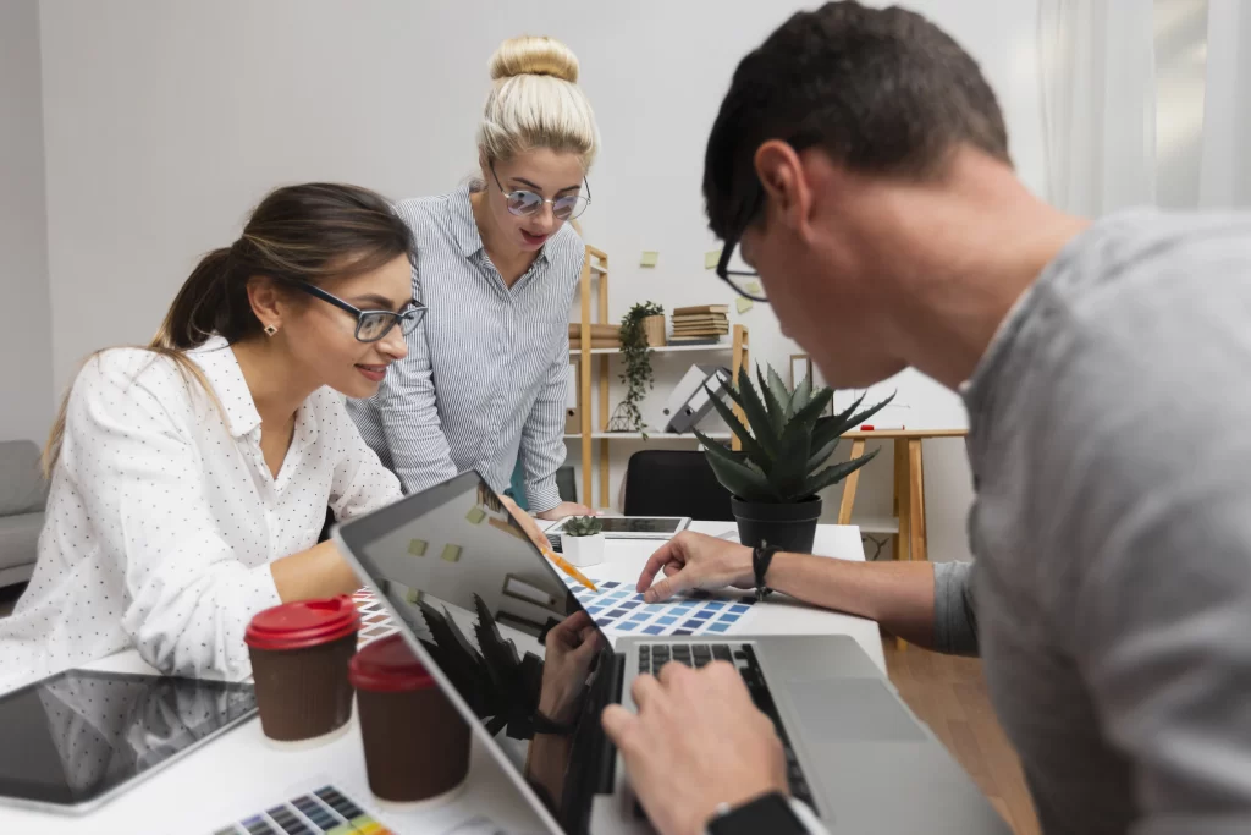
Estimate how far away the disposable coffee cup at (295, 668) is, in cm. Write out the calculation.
Edges: (300, 602), (300, 741)
Actual size ≈ 11.1 cm
Size in the image = 741 - 602 = 139 px
Focal length ≈ 740 px
Depth = focal length * actual size / size in the image = 740 * 11.1 / 139 = 59.1 cm
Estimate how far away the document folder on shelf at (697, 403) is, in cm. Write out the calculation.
Edges: (721, 367), (670, 433)
Actual size ≈ 36.3 cm
Size in the image = sqrt((721 - 670)^2 + (433 - 367)^2) = 83 px
Depth = focal length * actual size / size in the image = 740 * 36.3 / 83 = 323.6 cm
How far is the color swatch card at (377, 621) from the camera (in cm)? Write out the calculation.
Edges: (358, 590), (379, 638)
Actual size ≈ 6.5 cm
Size in the image = sqrt((379 - 358)^2 + (638 - 590)^2) = 52 px
Depth = focal length * actual size / size in the image = 740 * 6.5 / 52 = 92.5 cm
